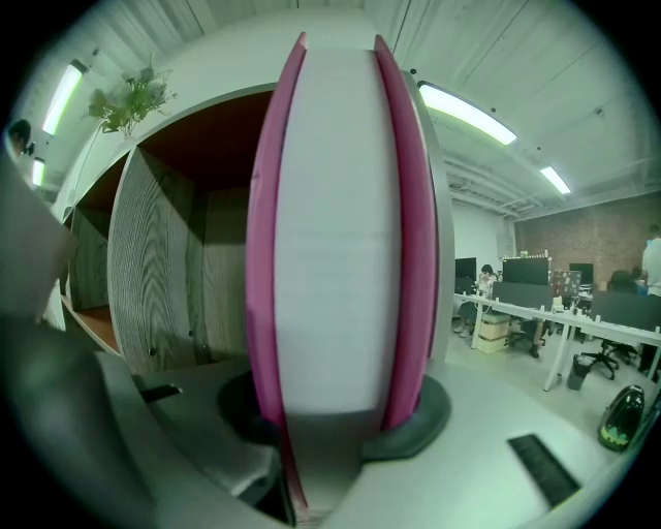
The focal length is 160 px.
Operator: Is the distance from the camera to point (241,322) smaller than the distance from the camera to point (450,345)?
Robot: Yes.
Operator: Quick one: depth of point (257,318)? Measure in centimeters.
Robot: Approximately 4.8 centimeters.
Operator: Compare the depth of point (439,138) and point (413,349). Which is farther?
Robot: Point (439,138).
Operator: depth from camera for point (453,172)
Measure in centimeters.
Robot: Approximately 188.0 centimeters.
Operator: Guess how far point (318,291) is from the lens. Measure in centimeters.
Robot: Approximately 5.0 centimeters.
